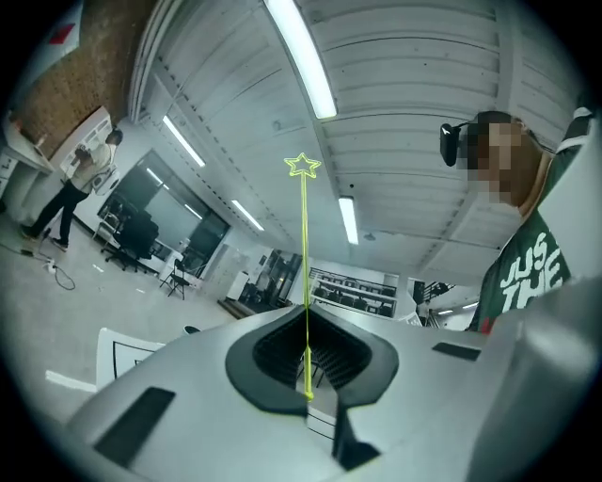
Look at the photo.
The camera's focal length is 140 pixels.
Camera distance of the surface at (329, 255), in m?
Depth: 4.70 metres.
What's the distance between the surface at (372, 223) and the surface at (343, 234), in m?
Just about 0.67 metres.
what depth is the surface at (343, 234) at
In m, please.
I'd estimate 3.03 metres.
